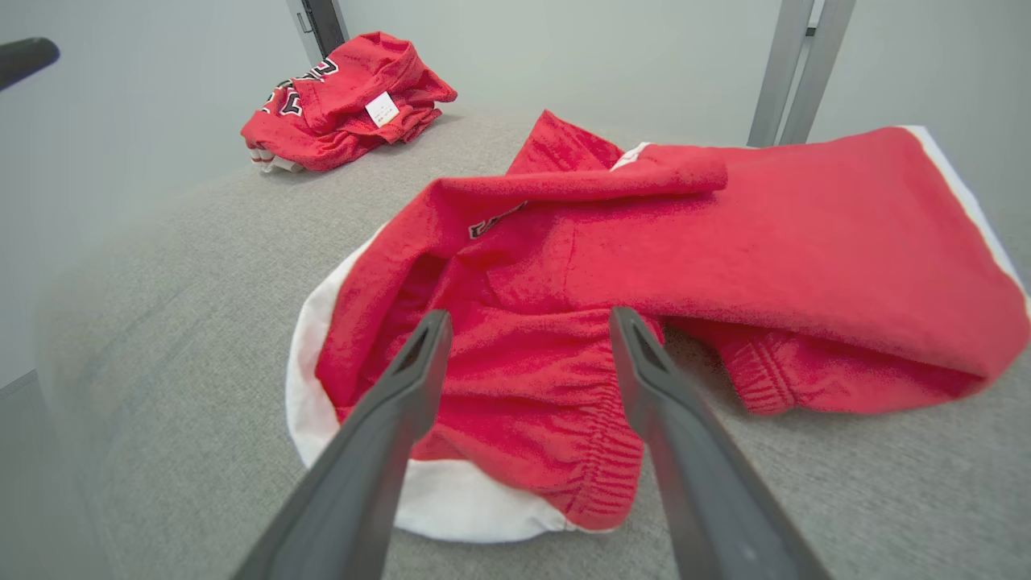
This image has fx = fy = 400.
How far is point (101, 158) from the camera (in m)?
0.616
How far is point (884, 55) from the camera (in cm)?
44.7
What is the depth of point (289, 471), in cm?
16.7
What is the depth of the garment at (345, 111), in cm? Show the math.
True size ≈ 18.8 cm
Endpoints: (261, 165), (422, 63)
Size in the image = √((422 - 261)² + (165 - 63)²) = 191 px
Depth = focal length · true size / size in the image = 400 · 18.8 / 191 = 39.4 cm
